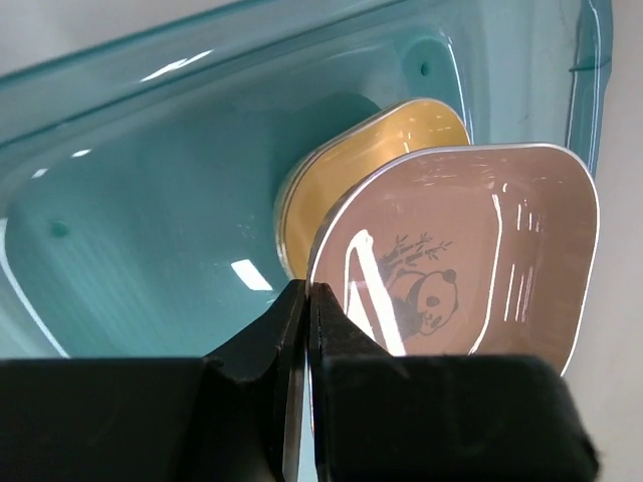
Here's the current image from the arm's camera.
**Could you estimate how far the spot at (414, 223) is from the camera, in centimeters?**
18.1 cm

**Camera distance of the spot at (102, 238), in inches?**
7.6 in

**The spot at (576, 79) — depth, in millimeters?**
363 mm

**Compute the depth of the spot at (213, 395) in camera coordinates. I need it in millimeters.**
36 mm

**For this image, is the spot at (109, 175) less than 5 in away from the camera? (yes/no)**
no

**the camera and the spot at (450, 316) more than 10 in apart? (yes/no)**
no

